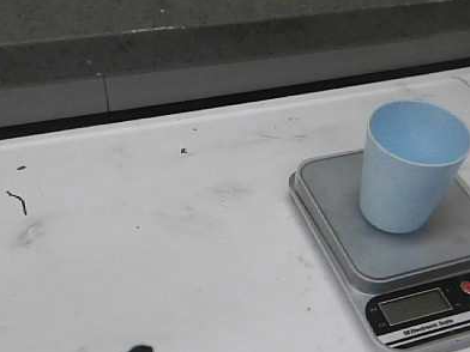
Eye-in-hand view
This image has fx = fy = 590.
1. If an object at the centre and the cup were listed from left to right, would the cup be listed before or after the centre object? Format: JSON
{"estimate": "after"}
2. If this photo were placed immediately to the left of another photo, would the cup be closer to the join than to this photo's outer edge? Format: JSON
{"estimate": "yes"}
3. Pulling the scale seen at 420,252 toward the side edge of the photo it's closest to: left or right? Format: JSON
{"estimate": "right"}
